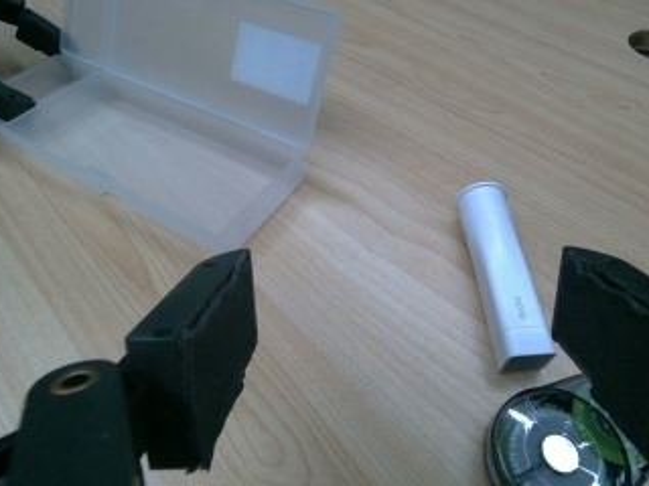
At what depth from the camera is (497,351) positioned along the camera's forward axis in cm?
17.6

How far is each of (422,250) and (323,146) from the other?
0.318 feet

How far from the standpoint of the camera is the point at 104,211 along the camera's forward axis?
255 millimetres

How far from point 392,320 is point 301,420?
0.058 m

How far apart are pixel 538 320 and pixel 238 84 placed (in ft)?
0.681

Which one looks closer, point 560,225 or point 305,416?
point 305,416

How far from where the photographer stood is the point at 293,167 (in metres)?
0.252

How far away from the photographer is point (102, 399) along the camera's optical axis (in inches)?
2.46

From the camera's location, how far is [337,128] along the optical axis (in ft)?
0.935

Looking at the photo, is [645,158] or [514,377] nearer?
[514,377]

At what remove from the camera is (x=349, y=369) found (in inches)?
7.39

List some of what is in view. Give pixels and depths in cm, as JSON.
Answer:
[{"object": "white tube", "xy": [503, 284], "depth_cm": 18.2}]

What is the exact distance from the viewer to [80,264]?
234 millimetres

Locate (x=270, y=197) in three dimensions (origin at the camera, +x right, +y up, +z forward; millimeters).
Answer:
(-28, 25, 243)

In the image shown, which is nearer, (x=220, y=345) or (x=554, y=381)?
(x=220, y=345)

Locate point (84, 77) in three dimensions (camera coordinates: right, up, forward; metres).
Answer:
(-0.165, 0.114, 0.319)

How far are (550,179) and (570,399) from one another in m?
0.136

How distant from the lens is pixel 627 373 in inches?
2.80
